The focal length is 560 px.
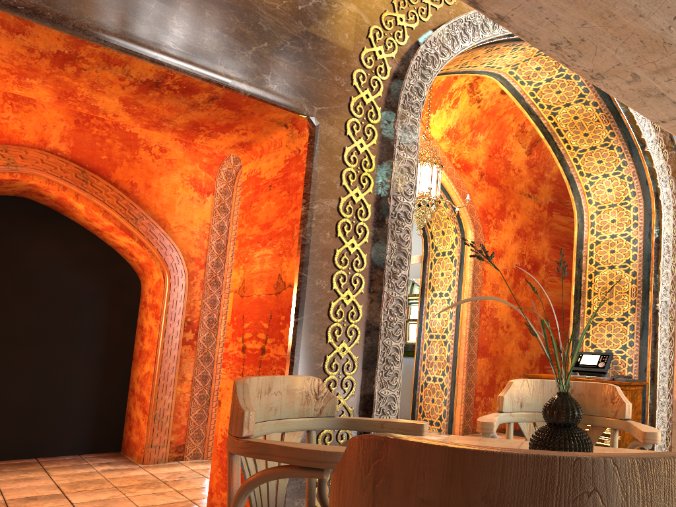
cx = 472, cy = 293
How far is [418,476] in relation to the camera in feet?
2.52

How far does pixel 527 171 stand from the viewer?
988cm

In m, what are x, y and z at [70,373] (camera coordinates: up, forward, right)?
(-0.85, 5.94, -4.24)

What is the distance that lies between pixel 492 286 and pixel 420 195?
2.79 meters

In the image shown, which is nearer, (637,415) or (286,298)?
(286,298)

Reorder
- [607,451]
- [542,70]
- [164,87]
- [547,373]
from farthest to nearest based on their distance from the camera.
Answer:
[547,373] → [542,70] → [164,87] → [607,451]

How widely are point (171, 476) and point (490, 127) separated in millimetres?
6441

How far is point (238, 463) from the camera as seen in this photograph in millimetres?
1738

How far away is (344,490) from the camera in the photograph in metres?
0.86

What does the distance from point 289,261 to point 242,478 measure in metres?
1.48

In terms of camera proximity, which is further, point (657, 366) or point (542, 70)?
point (657, 366)

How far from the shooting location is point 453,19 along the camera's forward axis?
4.31 meters

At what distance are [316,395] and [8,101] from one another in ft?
16.4

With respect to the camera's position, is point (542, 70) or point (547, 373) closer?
point (542, 70)

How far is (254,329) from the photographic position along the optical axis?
12.7ft

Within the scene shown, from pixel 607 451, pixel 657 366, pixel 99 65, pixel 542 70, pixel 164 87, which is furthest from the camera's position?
pixel 657 366

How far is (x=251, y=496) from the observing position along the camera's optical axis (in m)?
1.87

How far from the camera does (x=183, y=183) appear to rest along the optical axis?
237 inches

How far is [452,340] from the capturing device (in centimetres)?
890

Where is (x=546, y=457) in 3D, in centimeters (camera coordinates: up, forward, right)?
(-21, 72, 10)

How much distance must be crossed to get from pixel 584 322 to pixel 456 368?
8.03ft

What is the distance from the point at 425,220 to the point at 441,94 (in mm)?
2233

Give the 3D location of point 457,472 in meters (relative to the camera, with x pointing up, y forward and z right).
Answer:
(-0.24, 0.74, -0.02)
